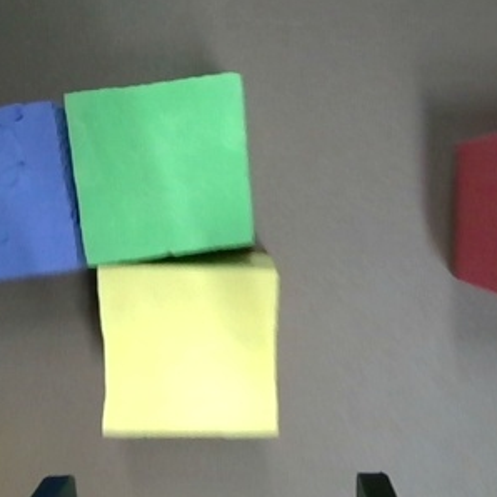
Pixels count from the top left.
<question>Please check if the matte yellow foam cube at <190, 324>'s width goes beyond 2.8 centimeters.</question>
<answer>Yes</answer>
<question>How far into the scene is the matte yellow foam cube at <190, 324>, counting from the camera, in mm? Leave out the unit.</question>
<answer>229</answer>
